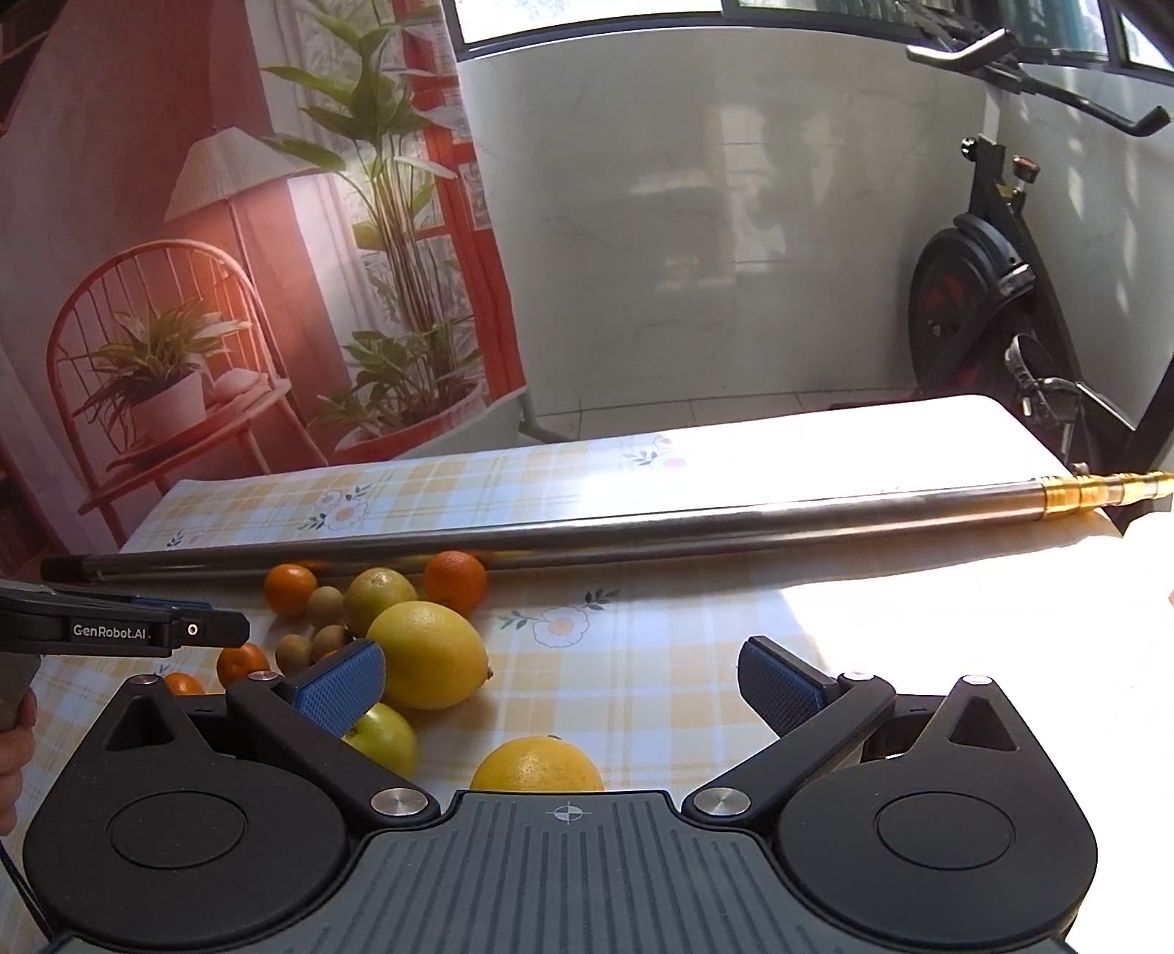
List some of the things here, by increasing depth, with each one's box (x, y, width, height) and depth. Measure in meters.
yellow round fruit: [470, 736, 134, 57], 0.187 m
green apple: [343, 702, 75, 77], 0.219 m
yellow round fruit: [367, 601, 122, 109], 0.246 m
small brown longan: [274, 633, 38, 44], 0.288 m
yellow round fruit: [343, 567, 75, 71], 0.291 m
small brown longan: [310, 625, 39, 38], 0.291 m
metal pole: [42, 473, 1132, 110], 0.308 m

